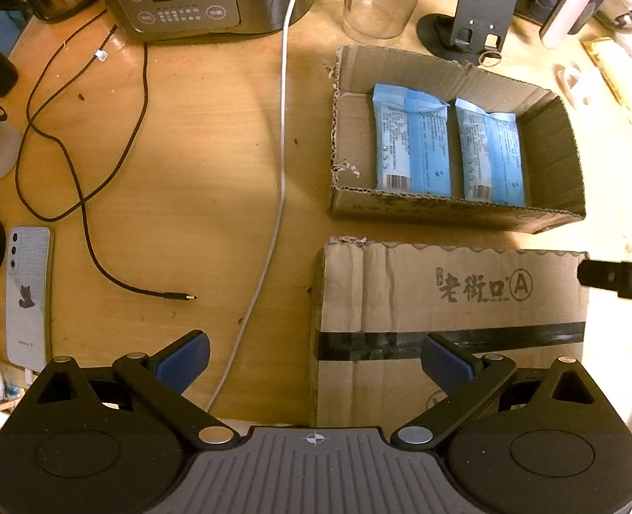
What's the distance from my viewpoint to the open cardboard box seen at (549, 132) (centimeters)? About 25.7cm.
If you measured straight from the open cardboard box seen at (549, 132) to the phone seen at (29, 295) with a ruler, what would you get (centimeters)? Around 54.8cm, point to point.
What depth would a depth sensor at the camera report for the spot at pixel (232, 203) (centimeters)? It's roughly 28.1cm from the lens.
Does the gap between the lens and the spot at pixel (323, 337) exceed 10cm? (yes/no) yes
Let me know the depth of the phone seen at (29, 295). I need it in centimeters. It's 25.2cm away.
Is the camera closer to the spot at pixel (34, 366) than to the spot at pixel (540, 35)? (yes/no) yes
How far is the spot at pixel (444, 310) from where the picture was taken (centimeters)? The camera is 19.7cm from the spot at pixel (444, 310).
